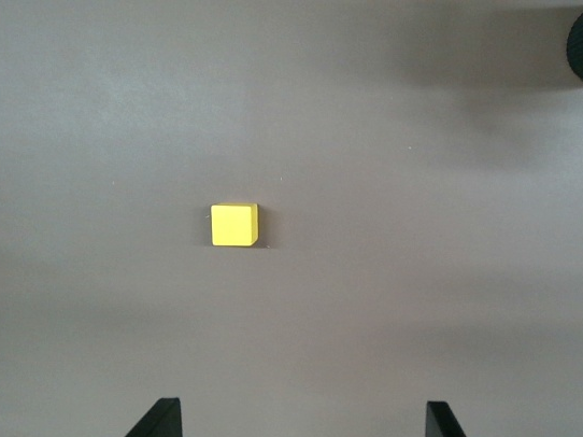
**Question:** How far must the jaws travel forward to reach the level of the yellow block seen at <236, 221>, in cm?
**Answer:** 35.3 centimeters

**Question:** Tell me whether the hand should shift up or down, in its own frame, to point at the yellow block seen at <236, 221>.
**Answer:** up

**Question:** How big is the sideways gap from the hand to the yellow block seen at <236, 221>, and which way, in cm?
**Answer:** 10.6 centimeters to the left

